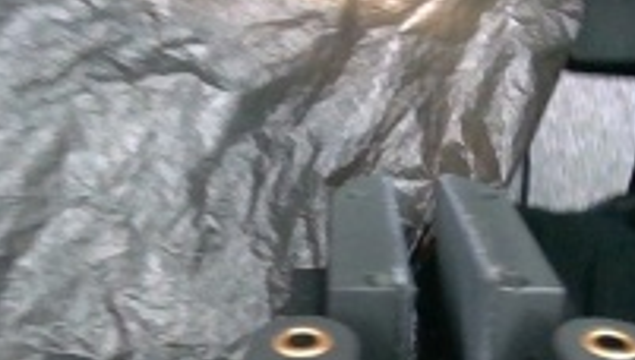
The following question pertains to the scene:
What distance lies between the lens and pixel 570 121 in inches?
46.14

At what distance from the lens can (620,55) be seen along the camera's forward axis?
421mm

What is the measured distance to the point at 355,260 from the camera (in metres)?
0.09

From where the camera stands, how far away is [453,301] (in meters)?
0.09

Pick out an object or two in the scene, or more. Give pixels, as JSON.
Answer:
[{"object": "liner", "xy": [77, 172]}]

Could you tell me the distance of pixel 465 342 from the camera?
0.08m

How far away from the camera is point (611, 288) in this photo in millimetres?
437
